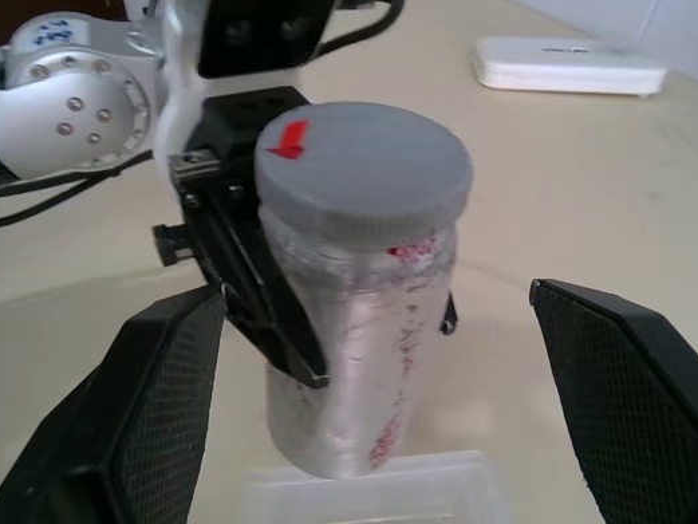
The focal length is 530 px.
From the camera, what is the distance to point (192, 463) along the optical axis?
0.267 ft

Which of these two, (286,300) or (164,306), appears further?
(286,300)

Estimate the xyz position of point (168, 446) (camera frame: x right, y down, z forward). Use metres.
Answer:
(-0.025, 0.025, 0.071)

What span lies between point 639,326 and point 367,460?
0.10 meters

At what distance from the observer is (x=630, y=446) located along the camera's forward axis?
0.07 metres

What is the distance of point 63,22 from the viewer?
0.20 metres

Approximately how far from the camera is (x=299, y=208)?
103 mm

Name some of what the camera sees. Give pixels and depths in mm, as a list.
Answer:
- box (382, 521): 231 mm

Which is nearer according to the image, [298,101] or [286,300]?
[286,300]

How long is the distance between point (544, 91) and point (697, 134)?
0.502ft

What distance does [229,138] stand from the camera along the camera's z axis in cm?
15.8

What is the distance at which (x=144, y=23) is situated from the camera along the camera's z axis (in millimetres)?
211

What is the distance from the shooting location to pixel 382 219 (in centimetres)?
10.1

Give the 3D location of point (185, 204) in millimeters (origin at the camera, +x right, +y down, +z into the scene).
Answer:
(-48, -17, 153)

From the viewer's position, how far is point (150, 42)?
0.21 m

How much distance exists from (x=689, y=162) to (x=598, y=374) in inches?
19.37

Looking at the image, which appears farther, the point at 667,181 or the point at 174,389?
the point at 667,181

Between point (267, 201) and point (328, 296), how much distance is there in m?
0.02
